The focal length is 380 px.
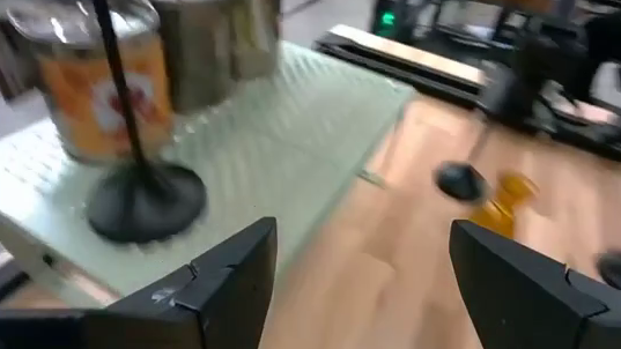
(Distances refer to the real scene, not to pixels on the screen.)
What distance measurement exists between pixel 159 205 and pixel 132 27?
0.113m

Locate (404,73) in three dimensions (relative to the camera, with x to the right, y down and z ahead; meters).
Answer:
(0.200, -0.215, 0.789)

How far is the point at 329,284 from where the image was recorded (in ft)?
1.292

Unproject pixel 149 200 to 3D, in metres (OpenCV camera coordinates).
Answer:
(-0.102, 0.017, 0.244)

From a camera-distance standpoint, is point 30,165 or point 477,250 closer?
point 477,250

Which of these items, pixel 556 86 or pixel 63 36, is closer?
pixel 63 36

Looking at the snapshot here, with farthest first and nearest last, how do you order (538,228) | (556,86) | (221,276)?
1. (556,86)
2. (538,228)
3. (221,276)

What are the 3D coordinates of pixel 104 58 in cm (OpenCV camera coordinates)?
(-11.8, -6.7, 22.3)

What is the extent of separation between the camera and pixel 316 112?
1.245 ft

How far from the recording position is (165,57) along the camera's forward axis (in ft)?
0.983

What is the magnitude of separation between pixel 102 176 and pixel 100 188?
15mm

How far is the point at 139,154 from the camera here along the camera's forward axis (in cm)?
24.1

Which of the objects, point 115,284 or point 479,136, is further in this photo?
point 479,136

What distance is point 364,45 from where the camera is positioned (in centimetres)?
90.1

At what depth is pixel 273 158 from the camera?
318 mm

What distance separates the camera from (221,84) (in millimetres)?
336

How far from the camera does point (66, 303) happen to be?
35.0 cm

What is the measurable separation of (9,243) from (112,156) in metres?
0.133

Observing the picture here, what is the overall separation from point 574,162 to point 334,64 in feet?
1.542

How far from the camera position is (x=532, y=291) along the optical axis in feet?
0.220

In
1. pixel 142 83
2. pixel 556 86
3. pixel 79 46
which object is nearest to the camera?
pixel 79 46

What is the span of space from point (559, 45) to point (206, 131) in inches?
20.36

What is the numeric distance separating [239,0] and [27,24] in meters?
0.162
